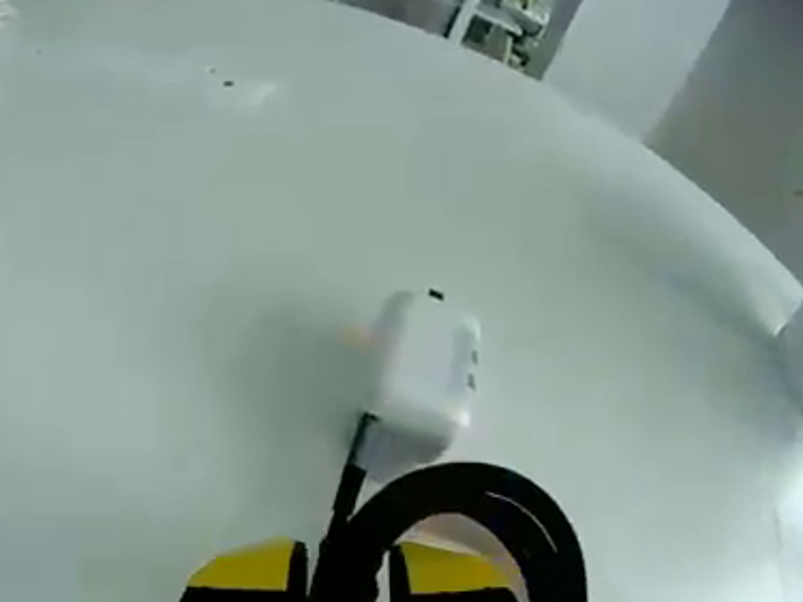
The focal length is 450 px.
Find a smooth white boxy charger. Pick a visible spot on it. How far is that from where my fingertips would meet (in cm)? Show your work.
Where the fingertips would meet: at (389, 535), depth ≈ 12.8 cm
Smooth white boxy charger: at (427, 341), depth ≈ 14.5 cm
Forward = object depth - fingertip depth = 14.5 - 12.8 = 1.7 cm
Right of the fingertips ≈ 1.3 cm
Down from the fingertips ≈ -5.8 cm
Straight-line distance = sqrt(forward^2 + right^2 + down^2) = sqrt(1.7^2 + 1.3^2 + (-5.8)^2) = 6.2 cm
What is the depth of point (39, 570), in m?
0.103
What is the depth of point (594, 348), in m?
0.241
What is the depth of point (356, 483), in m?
0.149
